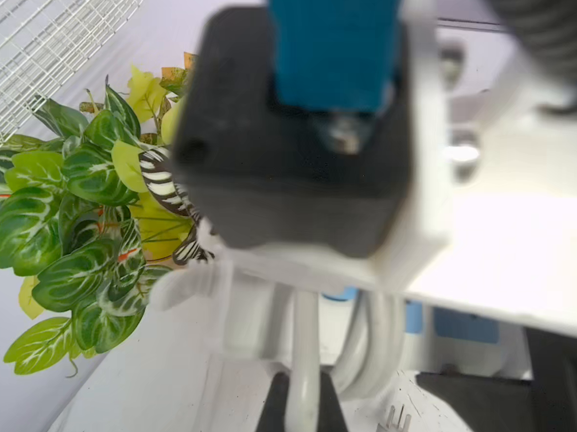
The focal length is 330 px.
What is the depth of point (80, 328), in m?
0.24
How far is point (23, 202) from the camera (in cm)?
21.7
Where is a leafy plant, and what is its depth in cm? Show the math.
Position in the image: (83, 192)
Opposite edges: (60, 104), (129, 334)
Apparent span = sqrt((129 - 60)^2 + (334 - 104)^2) = 240 px
Physical span: about 17.2 cm
Distance = focal length * physical span / apparent span = 330 * 17.2 / 240 = 23.6 cm
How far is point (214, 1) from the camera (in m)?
0.44
